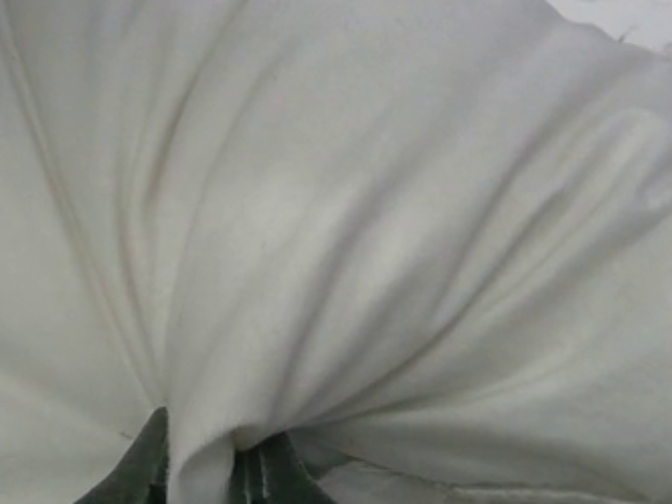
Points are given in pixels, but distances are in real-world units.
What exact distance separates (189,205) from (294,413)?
0.158 ft

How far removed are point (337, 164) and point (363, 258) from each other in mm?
17

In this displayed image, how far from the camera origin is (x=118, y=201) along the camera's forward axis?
6.03 inches

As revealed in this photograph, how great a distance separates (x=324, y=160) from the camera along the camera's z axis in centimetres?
12.9

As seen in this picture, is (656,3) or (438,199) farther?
(656,3)

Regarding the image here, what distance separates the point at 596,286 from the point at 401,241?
3.1 cm

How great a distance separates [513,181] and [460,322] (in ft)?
0.078

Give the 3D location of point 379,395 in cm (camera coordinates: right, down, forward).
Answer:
(0.7, 2.2, 12.2)

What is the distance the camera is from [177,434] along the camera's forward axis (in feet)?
0.384

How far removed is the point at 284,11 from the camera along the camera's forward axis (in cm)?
15.5

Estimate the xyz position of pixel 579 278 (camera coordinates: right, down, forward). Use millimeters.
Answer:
(37, 4, 125)

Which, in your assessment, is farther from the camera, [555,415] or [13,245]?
[13,245]

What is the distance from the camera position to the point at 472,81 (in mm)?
135

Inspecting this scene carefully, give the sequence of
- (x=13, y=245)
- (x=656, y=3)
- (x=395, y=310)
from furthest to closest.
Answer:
(x=656, y=3) > (x=13, y=245) > (x=395, y=310)

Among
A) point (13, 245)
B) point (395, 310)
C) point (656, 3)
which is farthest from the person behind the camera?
point (656, 3)

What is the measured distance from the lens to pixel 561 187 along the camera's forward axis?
127 millimetres

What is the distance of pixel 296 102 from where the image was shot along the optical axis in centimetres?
13.9

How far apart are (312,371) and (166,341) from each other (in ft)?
0.105

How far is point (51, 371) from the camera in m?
0.145

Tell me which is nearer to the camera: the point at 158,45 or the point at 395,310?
the point at 395,310

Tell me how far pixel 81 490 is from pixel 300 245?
6.1 centimetres

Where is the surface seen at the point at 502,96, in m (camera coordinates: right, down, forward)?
(0.026, -0.025, 0.134)

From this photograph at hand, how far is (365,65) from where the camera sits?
0.140 metres
